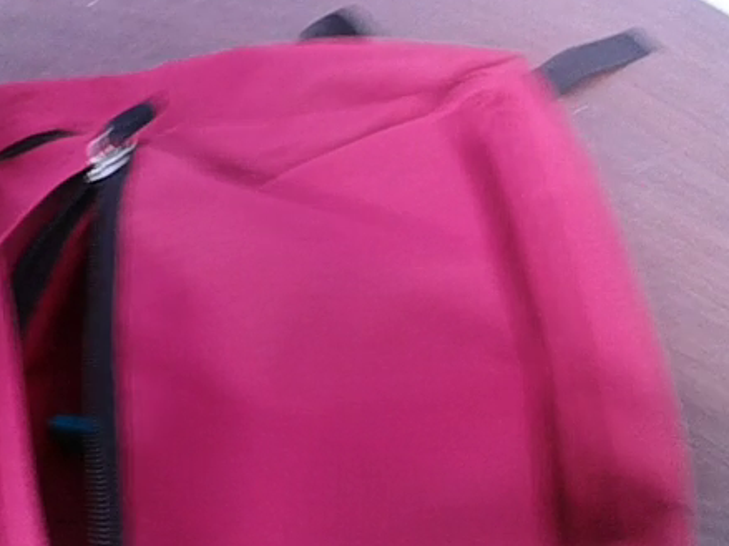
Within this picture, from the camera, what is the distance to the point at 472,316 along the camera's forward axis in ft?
0.651

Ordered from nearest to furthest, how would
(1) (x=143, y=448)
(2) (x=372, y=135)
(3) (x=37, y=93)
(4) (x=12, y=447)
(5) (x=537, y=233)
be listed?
(4) (x=12, y=447), (1) (x=143, y=448), (5) (x=537, y=233), (2) (x=372, y=135), (3) (x=37, y=93)

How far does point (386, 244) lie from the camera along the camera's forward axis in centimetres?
20.3

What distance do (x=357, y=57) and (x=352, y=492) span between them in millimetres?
200

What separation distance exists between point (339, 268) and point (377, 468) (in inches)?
2.76

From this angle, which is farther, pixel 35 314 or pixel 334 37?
pixel 334 37

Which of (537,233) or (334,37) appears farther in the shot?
(334,37)

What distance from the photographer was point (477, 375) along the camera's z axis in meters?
0.194

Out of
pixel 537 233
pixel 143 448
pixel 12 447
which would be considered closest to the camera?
pixel 12 447

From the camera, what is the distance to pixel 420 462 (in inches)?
7.11

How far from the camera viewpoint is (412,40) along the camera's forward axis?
1.097 ft

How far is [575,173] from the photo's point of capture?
210 mm

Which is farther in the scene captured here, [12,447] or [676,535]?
[676,535]

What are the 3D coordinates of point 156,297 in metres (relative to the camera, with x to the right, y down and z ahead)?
(-0.072, 0.008, 0.186)

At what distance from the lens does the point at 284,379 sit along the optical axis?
0.183 metres

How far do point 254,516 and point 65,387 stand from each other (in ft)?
0.282

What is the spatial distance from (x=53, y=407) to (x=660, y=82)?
0.407 metres

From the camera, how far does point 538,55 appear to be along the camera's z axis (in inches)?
13.43

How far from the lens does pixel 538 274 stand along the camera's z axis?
8.14 inches

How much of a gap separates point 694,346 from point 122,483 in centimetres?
27.6

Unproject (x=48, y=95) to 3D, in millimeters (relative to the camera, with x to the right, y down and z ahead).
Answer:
(-170, -101, 265)

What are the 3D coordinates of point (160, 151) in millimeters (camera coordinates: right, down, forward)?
(-80, -49, 210)

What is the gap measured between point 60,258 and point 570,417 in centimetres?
19.9
